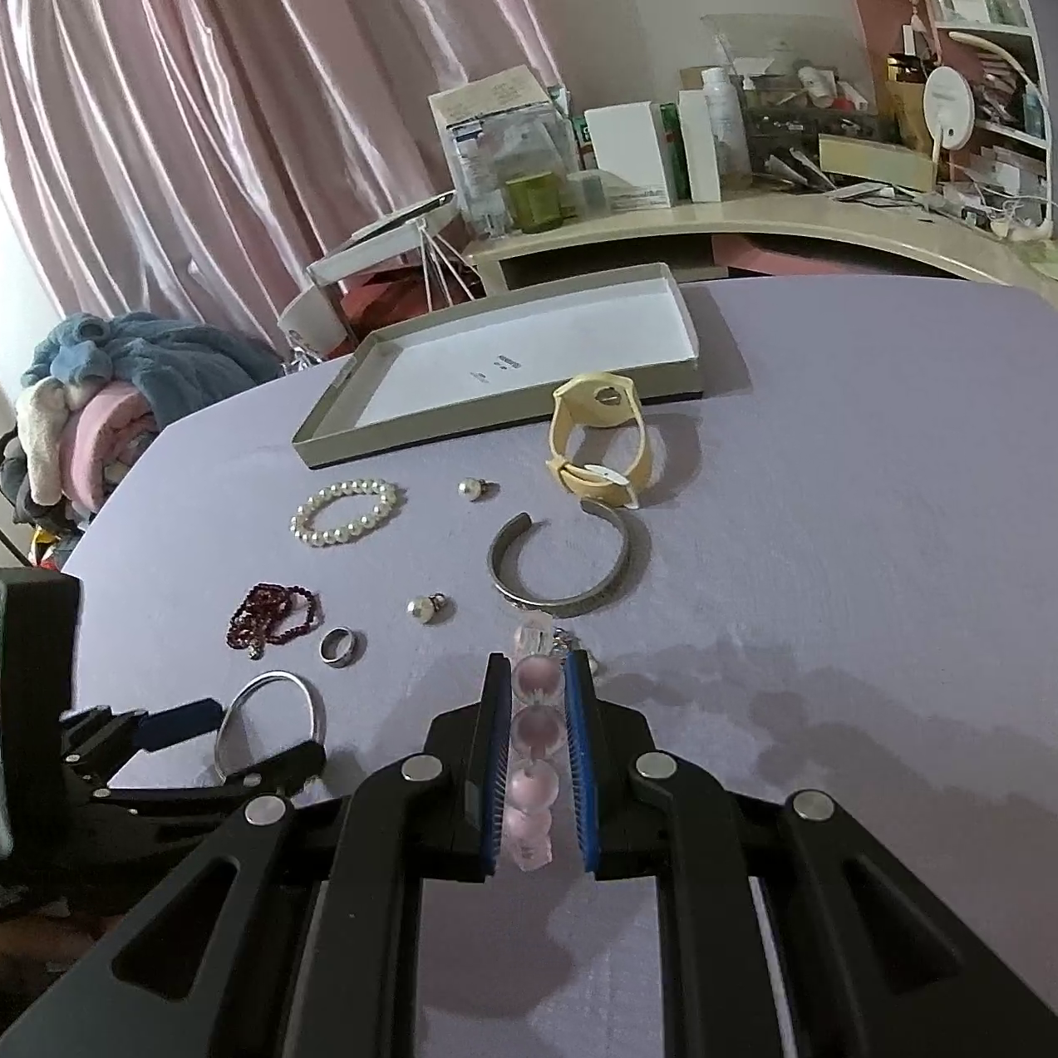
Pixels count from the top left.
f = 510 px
the metal cuff at pixel (x=620, y=523) observed depth (centimeters): 23.9
measured distance the cream watch at pixel (x=602, y=399) to the metal cuff at pixel (x=620, y=523) (centimeters): 8.2
the cream watch width across (centimeters): 5.7
